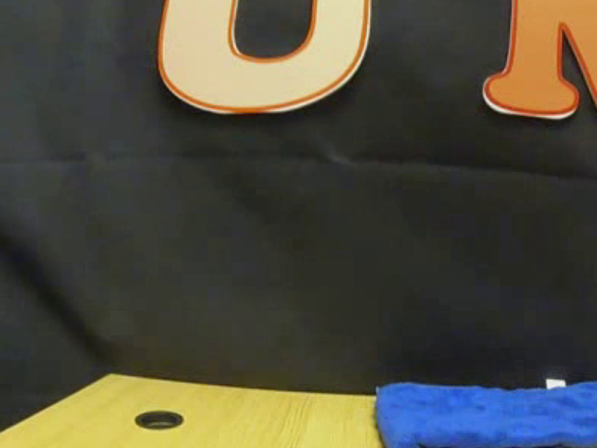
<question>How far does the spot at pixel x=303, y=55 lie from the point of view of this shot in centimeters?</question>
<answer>56.7</answer>
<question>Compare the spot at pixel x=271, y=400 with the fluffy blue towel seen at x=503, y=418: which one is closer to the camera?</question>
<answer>fluffy blue towel seen at x=503, y=418</answer>
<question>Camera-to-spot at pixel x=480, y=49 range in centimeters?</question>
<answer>52.2</answer>
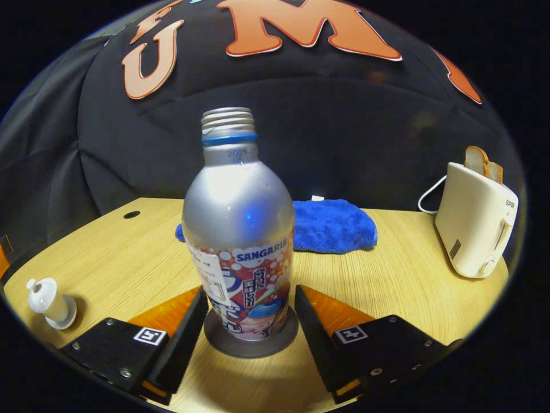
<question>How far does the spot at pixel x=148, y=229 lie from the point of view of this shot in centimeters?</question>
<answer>33.9</answer>
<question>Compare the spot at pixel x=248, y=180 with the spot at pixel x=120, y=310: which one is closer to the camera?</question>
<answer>spot at pixel x=248, y=180</answer>
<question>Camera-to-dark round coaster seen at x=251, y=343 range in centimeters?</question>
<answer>11.4</answer>
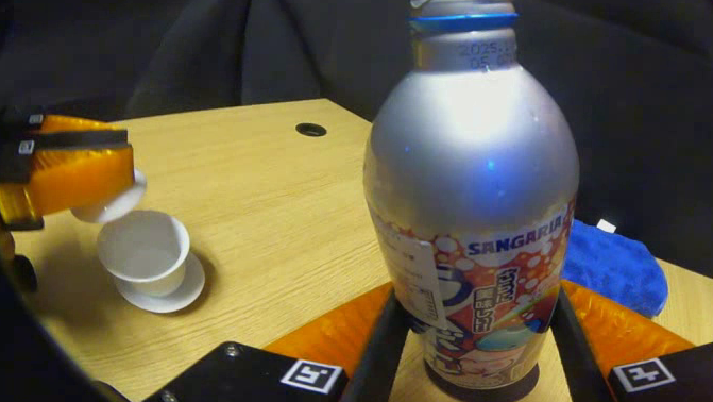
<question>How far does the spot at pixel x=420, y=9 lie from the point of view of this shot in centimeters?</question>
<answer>6.9</answer>
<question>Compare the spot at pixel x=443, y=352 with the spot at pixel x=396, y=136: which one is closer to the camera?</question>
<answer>spot at pixel x=396, y=136</answer>
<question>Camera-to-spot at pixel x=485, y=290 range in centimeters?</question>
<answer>8.3</answer>
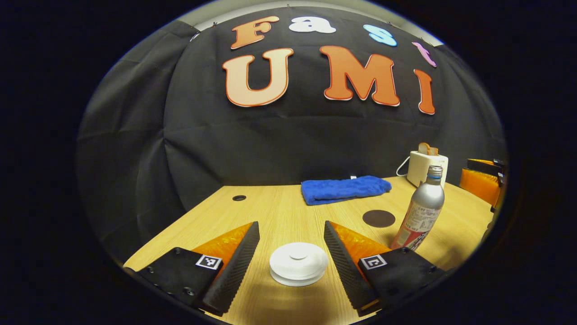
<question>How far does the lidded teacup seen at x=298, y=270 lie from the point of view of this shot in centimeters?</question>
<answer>13.4</answer>
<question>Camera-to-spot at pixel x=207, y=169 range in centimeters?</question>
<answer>60.5</answer>
